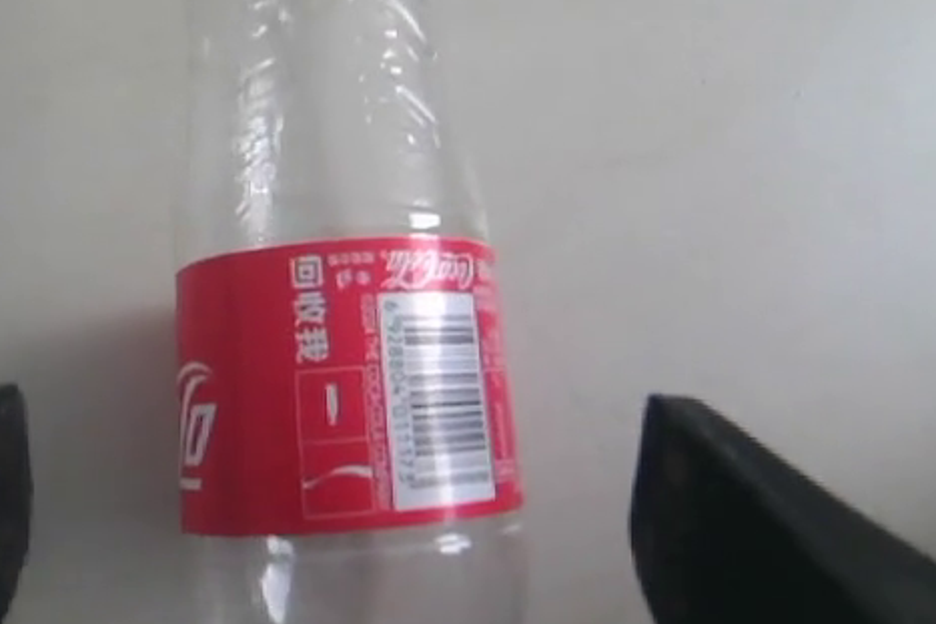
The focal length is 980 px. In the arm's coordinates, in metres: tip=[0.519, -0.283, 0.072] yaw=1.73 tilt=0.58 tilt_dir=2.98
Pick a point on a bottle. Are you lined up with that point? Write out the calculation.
Bottle: pixel (349, 480)
Where the gripper would land: (294, 445)
Error right in the image ~ 0.008 m
Error up in the image ~ -0.005 m
Image right, in the arm's axes = (cos(yaw), sin(yaw)) = (cos(1.73), sin(1.73)) = (-0.159, 0.987)
Image up, in the arm's axes = (-sin(yaw), cos(yaw)) = (-0.987, -0.159)
Move = error right * image right + error up * image up = 0.008 * (-0.159, 0.987) + (-0.005) * (-0.987, -0.159) = (0.004, 0.009) m
Target = tip + move = (0.519, -0.283) + (0.004, 0.009) = (0.523, -0.274) m
Length of the move = sqrt(0.004**2 + 0.009**2) = 0.010 m
Lined up (within 0.02 m)? 0.010 < 0.02, so yes
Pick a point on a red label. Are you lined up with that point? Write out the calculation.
Red label: pixel (345, 380)
Where the gripper would land: (294, 445)
Error right in the image ~ 0.008 m
Error up in the image ~ 0.010 m
Image right, in the arm's axes = (cos(yaw), sin(yaw)) = (cos(1.73), sin(1.73)) = (-0.159, 0.987)
Image up, in the arm's axes = (-sin(yaw), cos(yaw)) = (-0.987, -0.159)
Move = error right * image right + error up * image up = 0.008 * (-0.159, 0.987) + 0.010 * (-0.987, -0.159) = (-0.011, 0.006) m
Target = tip + move = (0.519, -0.283) + (-0.011, 0.006) = (0.508, -0.277) m
Length of the move = sqrt((-0.011)**2 + 0.006**2) = 0.013 m
Lined up (within 0.02 m)? 0.013 < 0.02, so yes
